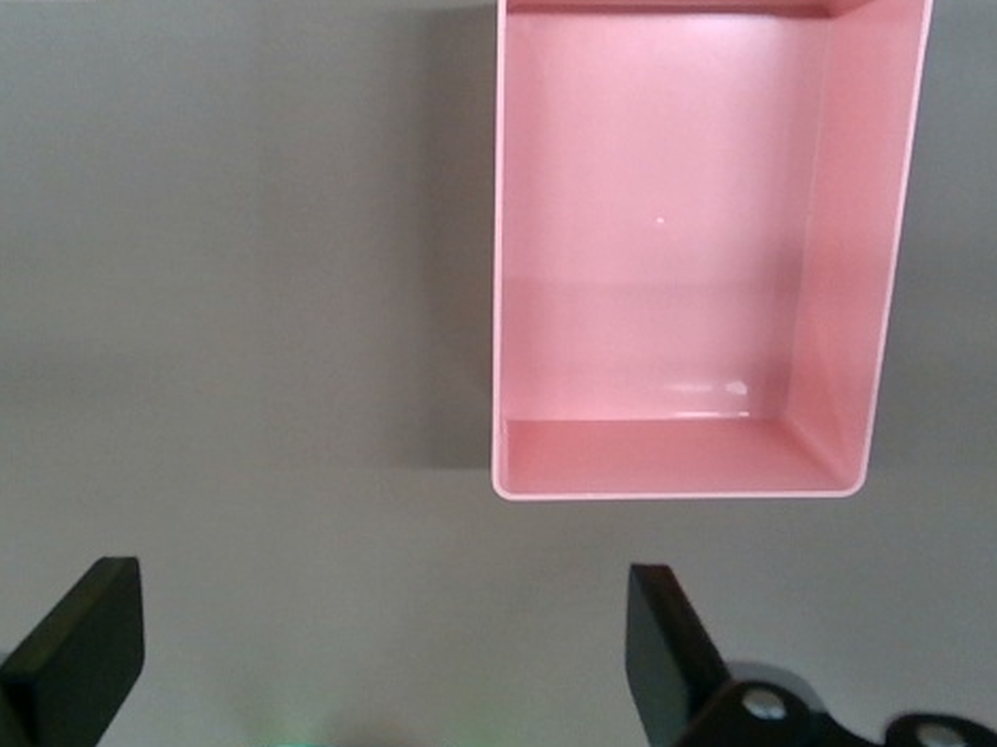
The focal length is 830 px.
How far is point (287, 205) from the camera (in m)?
0.58
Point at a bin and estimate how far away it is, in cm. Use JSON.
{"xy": [709, 235], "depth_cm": 58.3}
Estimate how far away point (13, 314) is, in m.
0.60
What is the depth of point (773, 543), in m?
0.65
